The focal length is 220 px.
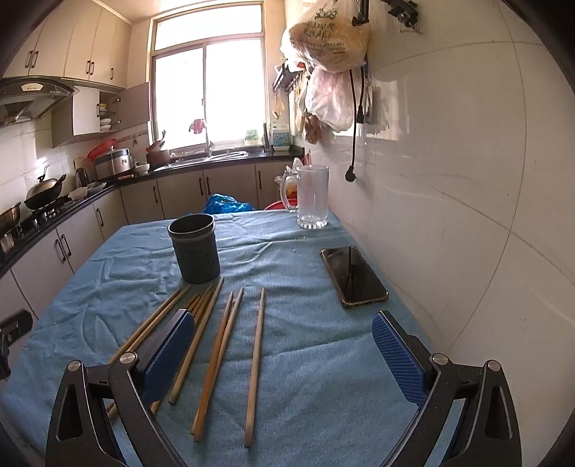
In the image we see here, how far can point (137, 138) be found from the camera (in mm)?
1603

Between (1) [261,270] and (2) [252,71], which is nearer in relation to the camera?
(1) [261,270]

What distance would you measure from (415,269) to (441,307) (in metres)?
0.119

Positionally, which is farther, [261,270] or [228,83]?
[228,83]

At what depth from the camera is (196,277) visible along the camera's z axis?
361 millimetres

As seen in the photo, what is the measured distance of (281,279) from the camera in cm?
37.7

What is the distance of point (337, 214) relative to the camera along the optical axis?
37.13 inches

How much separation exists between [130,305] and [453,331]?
608mm

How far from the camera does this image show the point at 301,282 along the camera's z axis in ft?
1.207

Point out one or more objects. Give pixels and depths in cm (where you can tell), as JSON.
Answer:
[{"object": "clear glass mug", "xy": [312, 197]}, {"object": "black phone", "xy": [354, 276], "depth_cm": 36.6}, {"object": "wrinkled blue terry cloth", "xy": [316, 359], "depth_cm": 23.6}, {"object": "dark cylindrical holder", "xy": [196, 248], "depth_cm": 33.5}]

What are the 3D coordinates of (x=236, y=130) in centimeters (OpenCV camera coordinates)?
(-44.2, -110.5, 183.8)

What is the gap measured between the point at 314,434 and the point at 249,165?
150.9 cm

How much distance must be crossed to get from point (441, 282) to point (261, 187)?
134.7cm

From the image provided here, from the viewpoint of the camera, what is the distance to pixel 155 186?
54.88 inches

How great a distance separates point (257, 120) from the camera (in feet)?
5.958

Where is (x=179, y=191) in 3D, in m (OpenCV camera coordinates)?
(-0.753, -0.412, 1.443)

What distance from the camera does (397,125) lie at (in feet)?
1.410

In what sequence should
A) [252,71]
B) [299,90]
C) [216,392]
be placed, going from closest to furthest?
[216,392] → [299,90] → [252,71]
